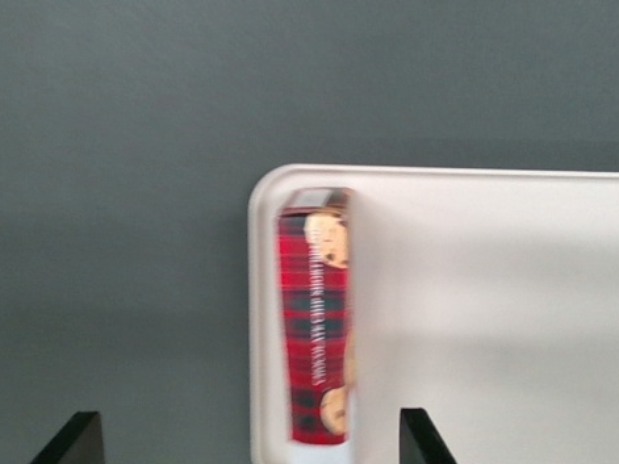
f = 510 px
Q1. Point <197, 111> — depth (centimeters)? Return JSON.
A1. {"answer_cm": 33.5}

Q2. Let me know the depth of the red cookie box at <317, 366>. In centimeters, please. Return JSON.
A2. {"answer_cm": 26.5}

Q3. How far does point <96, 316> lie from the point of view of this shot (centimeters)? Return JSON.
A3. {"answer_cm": 37.7}

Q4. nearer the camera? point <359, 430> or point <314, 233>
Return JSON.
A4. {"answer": "point <314, 233>"}

